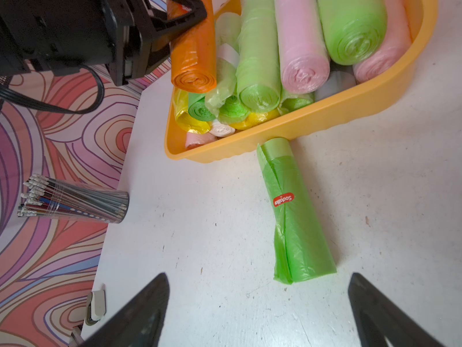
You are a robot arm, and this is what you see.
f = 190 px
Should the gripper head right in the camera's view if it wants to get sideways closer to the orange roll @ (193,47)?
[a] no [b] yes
[a]

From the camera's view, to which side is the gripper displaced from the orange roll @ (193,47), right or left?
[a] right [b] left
[a]

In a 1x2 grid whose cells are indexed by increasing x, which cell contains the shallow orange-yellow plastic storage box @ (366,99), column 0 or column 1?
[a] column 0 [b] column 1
[b]

